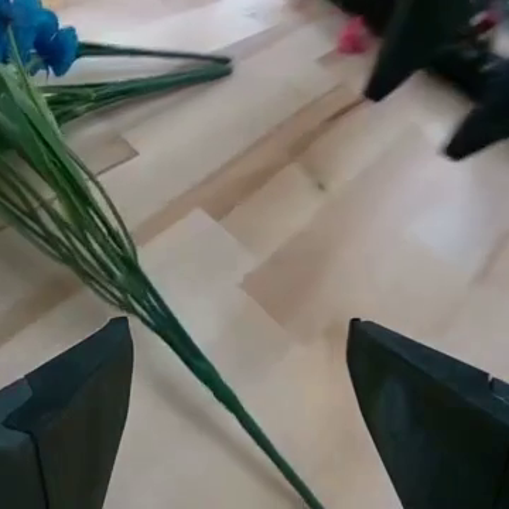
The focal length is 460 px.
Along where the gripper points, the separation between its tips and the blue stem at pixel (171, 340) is 4.9 cm.
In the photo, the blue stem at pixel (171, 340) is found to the left of the gripper.
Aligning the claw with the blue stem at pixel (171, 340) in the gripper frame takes 2.1 cm left and 2.9 cm down.
